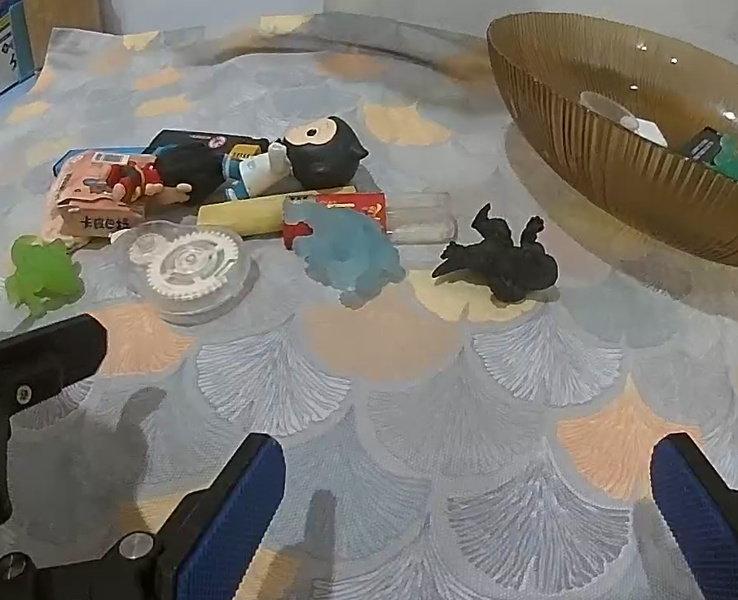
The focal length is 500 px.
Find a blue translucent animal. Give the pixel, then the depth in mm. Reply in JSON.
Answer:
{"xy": [348, 247], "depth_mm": 198}

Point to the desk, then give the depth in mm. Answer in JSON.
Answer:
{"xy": [500, 508], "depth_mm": 135}

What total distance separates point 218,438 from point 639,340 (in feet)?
0.531

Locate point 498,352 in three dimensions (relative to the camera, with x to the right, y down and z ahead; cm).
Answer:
(4.7, 1.9, 17.8)

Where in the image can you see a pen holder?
(59, 2)

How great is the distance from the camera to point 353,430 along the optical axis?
0.158m

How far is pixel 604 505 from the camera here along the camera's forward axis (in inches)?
5.21

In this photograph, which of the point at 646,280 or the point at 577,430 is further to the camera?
the point at 646,280

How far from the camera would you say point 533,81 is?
185 mm

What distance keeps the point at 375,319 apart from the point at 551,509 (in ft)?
0.313

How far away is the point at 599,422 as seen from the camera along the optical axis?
154 mm

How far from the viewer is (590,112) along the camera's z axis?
0.163 meters

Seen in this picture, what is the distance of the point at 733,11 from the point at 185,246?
0.443m

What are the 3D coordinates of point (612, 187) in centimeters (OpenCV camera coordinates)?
(9.8, -4.7, 18.4)

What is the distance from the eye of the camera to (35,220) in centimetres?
24.8

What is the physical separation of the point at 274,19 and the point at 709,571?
427 mm

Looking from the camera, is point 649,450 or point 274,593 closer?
point 274,593

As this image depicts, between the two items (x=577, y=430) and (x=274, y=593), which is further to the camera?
(x=577, y=430)

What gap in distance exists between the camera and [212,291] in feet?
0.619

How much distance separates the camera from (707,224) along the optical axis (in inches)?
6.30
